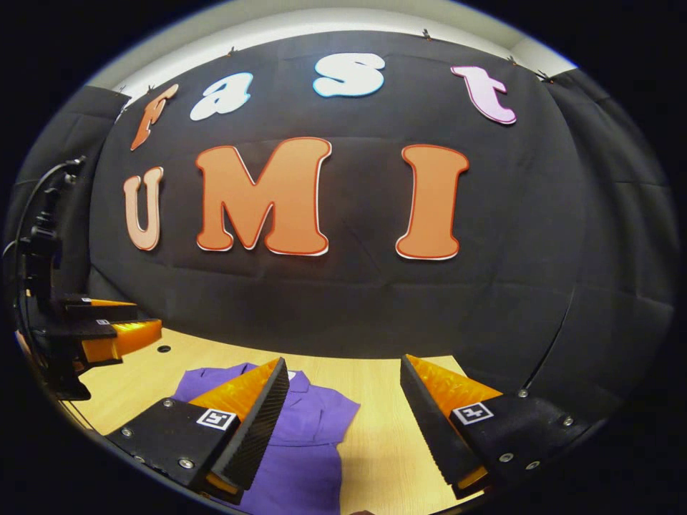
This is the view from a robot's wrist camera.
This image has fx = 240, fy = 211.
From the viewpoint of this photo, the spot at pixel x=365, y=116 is 43.1 cm away.
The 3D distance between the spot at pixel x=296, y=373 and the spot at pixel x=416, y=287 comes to 41.8 cm.
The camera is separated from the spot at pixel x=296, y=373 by 54.7 cm.
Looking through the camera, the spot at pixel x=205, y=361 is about 54.4 cm away.
